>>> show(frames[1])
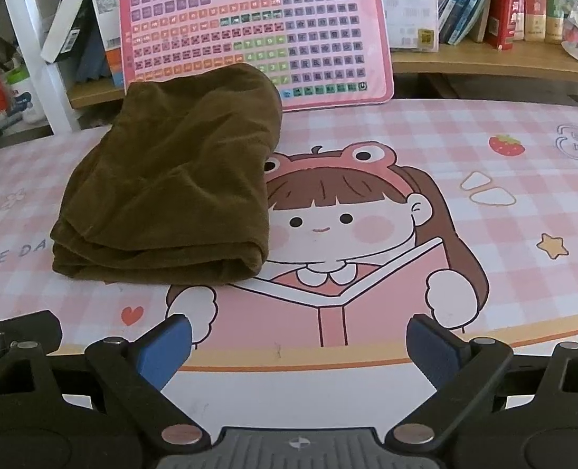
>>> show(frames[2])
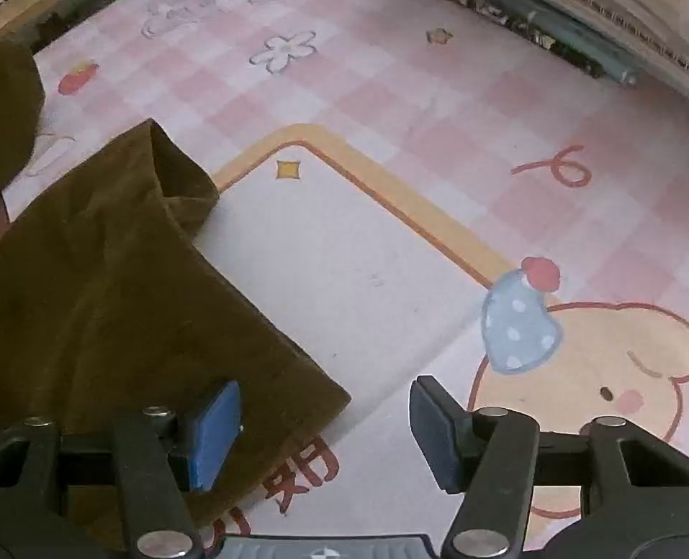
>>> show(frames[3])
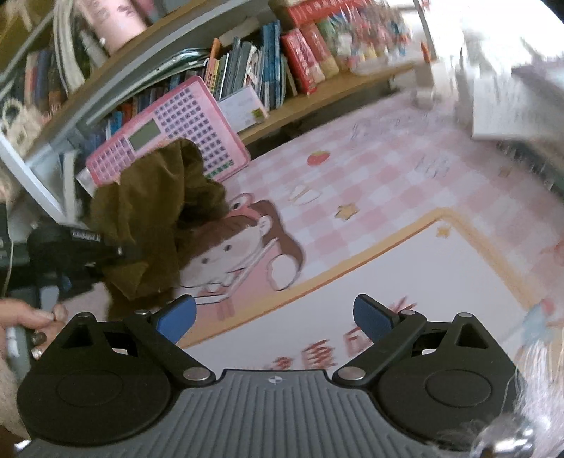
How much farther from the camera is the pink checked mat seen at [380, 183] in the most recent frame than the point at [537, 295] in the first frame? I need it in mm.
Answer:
77
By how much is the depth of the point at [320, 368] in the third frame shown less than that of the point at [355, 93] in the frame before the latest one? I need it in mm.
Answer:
88
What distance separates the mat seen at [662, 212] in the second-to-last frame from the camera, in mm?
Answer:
197
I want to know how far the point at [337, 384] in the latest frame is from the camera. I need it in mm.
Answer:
54
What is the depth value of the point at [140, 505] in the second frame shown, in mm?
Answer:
64
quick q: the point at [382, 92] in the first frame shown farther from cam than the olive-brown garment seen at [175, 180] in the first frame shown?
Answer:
Yes.
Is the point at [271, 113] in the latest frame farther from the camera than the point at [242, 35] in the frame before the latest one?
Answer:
Yes.
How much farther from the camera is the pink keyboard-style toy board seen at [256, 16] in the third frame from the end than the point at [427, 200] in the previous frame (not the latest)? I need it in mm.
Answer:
171
